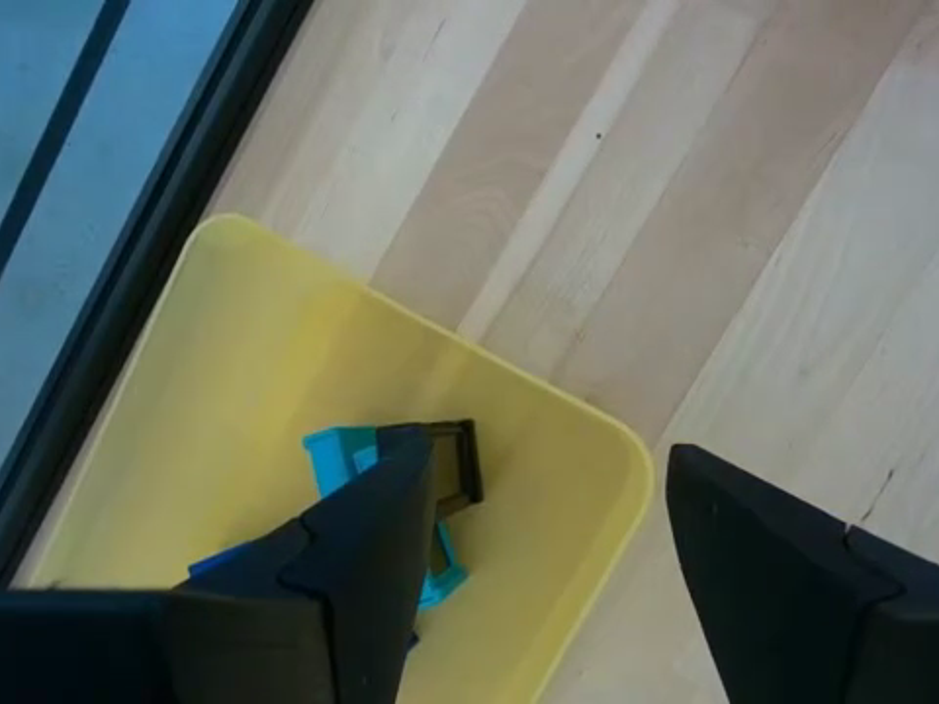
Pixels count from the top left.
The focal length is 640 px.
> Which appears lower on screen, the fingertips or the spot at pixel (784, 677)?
the spot at pixel (784, 677)
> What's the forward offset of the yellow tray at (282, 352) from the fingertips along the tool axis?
18.1 centimetres
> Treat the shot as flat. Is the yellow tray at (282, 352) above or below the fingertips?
above
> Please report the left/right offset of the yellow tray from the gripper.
left: 10.8 centimetres
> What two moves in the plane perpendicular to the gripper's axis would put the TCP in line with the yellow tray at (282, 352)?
left: 10.8 centimetres / down: 4.3 centimetres
